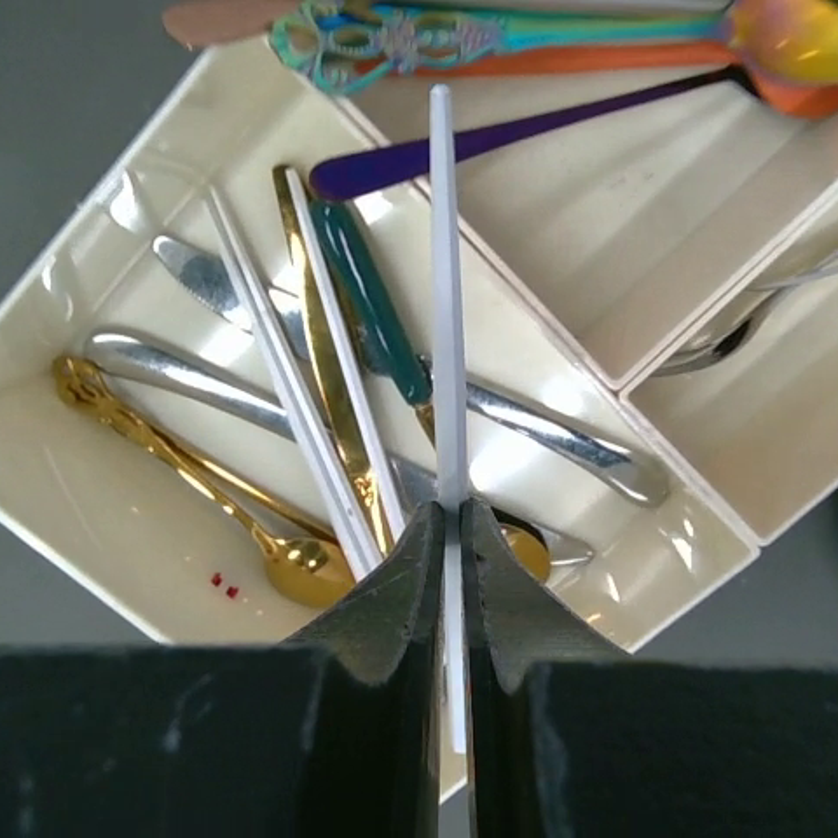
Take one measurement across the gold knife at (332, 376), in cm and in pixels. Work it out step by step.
Actual size ≈ 14.7 cm
Edges: (278, 166), (373, 534)
Size in pixels = √((373 - 278)² + (534 - 166)²) = 380 px
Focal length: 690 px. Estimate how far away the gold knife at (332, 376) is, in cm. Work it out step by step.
Depth = focal length × actual size / size in pixels = 690 × 14.7 / 380 = 26.7 cm
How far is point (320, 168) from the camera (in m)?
0.176
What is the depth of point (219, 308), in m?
0.265
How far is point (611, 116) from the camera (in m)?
0.249
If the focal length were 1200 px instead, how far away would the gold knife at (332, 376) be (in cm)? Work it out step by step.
Depth = focal length × actual size / size in pixels = 1200 × 14.7 / 380 = 46.4 cm
